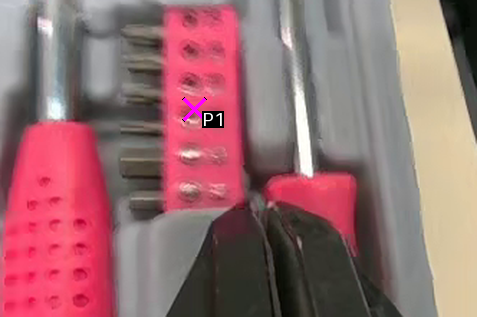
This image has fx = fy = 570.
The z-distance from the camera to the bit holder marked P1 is 12 cm.
